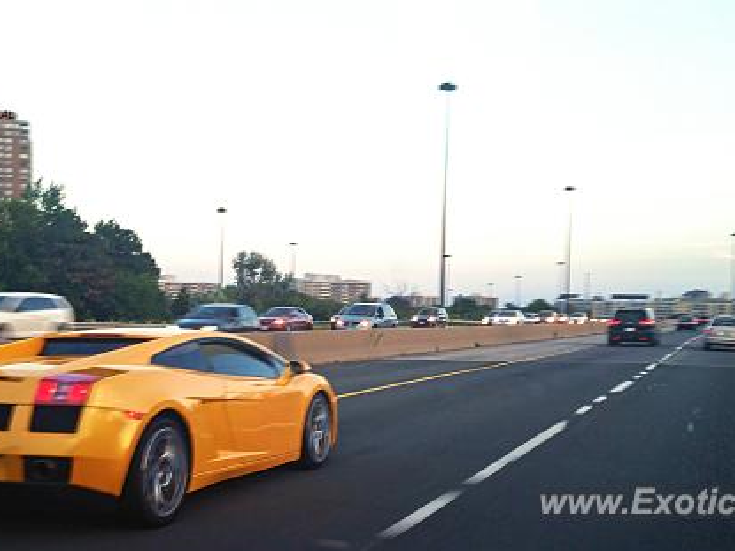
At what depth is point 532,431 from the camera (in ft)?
38.4

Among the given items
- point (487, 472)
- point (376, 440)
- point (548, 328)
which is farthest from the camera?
point (548, 328)

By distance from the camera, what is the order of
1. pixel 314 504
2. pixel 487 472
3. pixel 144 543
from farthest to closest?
pixel 487 472 → pixel 314 504 → pixel 144 543

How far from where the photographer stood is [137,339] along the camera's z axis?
7384mm

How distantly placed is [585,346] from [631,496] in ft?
113

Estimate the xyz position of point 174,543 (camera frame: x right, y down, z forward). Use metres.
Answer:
(-1.23, 1.71, 6.06)

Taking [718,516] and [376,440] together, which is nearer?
[718,516]

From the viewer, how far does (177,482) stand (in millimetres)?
6677

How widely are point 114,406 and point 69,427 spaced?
0.98 ft

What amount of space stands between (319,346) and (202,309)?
34.7ft

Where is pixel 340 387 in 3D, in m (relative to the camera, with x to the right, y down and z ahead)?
(-0.49, 2.09, 17.65)

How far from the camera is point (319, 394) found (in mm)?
9043

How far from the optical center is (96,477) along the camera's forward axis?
597 cm

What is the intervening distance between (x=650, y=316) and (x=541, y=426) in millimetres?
31440

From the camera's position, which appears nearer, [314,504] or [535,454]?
[314,504]

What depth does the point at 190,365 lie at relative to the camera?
7.32 metres

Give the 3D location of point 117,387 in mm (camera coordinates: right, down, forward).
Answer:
(-1637, 733, 6229)

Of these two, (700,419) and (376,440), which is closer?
(376,440)

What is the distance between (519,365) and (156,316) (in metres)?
58.5

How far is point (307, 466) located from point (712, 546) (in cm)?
387

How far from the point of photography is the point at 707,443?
10720 mm

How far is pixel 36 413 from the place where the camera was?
19.7 ft

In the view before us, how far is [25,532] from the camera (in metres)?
6.29
